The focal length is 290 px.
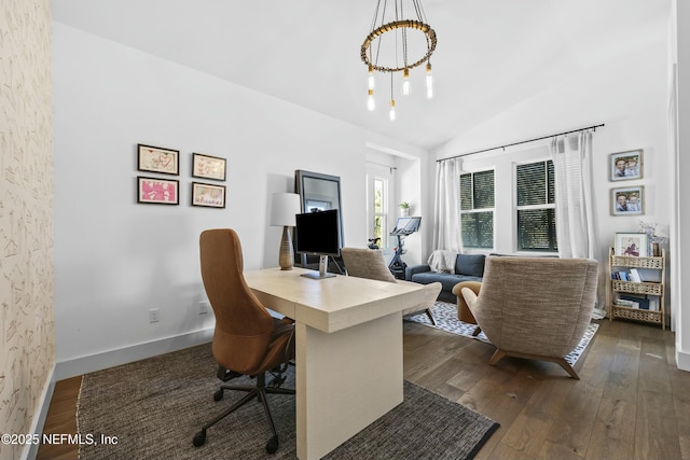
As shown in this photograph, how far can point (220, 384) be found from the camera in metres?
2.13

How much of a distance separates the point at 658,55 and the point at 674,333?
3.24 m

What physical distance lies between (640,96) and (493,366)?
154 inches

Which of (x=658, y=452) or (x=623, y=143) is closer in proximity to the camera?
(x=658, y=452)

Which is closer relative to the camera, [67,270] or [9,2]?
[9,2]

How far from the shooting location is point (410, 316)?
365cm

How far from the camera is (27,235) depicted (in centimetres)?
144

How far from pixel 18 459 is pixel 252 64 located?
3.17 m

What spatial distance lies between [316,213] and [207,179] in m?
1.38

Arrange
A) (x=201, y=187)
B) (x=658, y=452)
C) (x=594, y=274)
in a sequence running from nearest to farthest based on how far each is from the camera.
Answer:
(x=658, y=452), (x=594, y=274), (x=201, y=187)

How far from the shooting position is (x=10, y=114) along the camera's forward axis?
1216mm

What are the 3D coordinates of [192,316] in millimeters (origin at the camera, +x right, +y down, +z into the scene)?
(-1471, 831, 2844)

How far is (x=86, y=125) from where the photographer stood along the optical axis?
7.61 ft

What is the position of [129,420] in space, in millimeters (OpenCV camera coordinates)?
(-1251, 1110, 1716)

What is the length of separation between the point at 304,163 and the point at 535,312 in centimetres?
290

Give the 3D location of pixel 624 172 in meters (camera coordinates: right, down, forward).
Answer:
(3.54, -0.72, 3.73)

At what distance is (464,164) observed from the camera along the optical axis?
17.4ft

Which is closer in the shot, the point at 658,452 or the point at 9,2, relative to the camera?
the point at 9,2

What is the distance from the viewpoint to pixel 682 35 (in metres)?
2.30

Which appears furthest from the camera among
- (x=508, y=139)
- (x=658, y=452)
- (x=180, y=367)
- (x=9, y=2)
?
(x=508, y=139)

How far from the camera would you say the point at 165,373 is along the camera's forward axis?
2.29 m

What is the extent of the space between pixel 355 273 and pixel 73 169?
2530 mm

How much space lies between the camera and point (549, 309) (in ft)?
6.91
